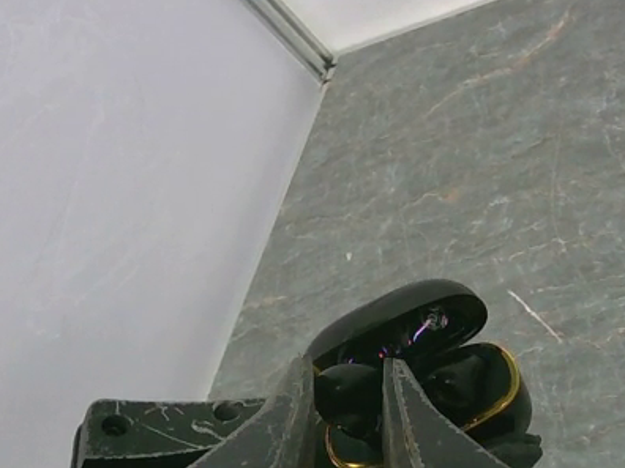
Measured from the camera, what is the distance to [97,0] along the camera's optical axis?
730 millimetres

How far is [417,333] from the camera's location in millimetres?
159

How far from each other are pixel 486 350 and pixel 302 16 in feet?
2.692

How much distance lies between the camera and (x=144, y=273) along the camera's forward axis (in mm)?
742

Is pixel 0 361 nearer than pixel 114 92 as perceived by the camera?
Yes

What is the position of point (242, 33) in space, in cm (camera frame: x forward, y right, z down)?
(86.7, -9.3, -26.8)

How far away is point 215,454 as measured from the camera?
0.090 m

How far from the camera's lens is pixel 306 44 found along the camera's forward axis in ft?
3.018

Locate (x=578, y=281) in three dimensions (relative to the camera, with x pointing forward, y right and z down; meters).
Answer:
(0.457, 0.204, 0.036)

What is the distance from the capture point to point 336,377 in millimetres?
149

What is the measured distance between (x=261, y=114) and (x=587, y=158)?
1.594 feet

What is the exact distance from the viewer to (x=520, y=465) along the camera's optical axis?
5.80 inches

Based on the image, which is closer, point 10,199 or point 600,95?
point 600,95

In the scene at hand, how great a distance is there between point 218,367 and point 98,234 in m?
0.201

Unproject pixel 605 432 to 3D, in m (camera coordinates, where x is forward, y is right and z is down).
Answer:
(0.385, 0.194, 0.132)

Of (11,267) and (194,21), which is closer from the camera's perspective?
(11,267)

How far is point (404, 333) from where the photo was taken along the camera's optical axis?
159 millimetres

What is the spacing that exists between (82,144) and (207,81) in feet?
0.634

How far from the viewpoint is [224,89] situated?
2.755ft

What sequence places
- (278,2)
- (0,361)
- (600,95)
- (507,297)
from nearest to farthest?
(507,297) → (600,95) → (0,361) → (278,2)

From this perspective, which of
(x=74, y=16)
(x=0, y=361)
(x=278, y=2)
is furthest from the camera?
(x=278, y=2)

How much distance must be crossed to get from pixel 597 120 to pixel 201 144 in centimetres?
48.0

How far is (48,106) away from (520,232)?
1.643ft
